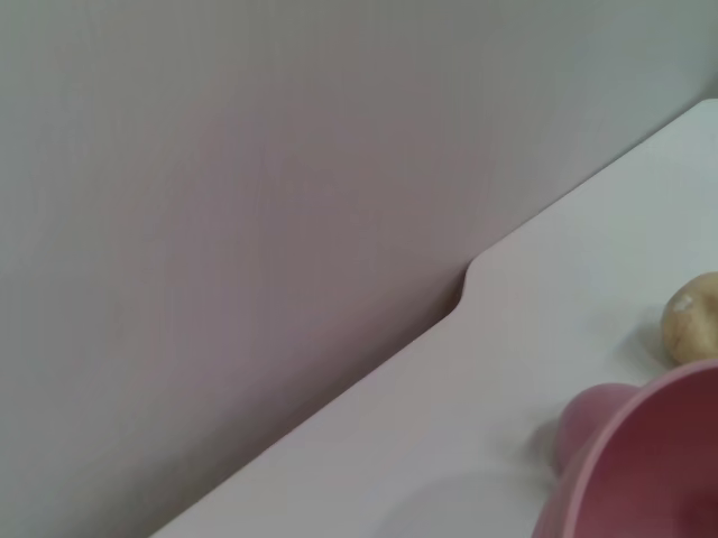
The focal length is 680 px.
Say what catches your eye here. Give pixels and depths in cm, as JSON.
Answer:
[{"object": "dome", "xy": [588, 415], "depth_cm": 34.0}, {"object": "bun", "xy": [689, 318], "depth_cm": 39.0}]

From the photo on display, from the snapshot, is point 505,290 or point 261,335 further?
point 505,290

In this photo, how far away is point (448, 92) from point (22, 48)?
21.6 centimetres

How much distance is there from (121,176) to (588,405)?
0.246m

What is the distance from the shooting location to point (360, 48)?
0.291 m

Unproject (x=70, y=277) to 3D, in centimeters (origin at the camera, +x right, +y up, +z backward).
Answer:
(-10.0, -0.2, -24.6)

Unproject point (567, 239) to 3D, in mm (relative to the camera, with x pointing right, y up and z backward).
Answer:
(157, 24, -499)

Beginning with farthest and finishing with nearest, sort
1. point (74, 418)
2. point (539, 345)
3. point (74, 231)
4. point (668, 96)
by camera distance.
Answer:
point (668, 96) → point (539, 345) → point (74, 418) → point (74, 231)

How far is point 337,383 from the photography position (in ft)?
1.401

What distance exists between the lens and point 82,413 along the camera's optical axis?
0.932ft

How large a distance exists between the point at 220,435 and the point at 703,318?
0.905ft

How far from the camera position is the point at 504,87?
392mm

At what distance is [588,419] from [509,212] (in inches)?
7.34

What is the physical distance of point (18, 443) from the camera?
26.8 centimetres

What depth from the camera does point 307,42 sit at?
26.8cm

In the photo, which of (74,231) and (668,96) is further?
(668,96)

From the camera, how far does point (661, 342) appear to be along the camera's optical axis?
1.392 feet

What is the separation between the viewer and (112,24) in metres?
0.209
